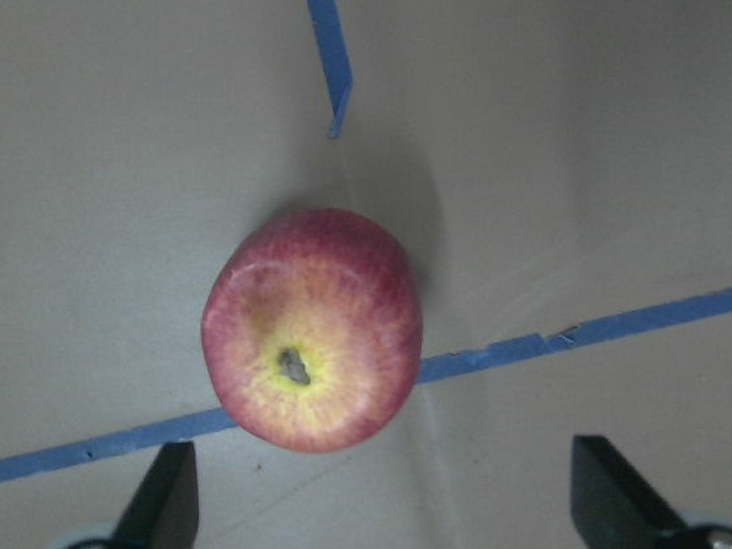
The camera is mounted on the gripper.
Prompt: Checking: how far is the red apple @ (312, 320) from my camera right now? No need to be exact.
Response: ~18 cm

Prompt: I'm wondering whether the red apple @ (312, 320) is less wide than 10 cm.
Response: Yes

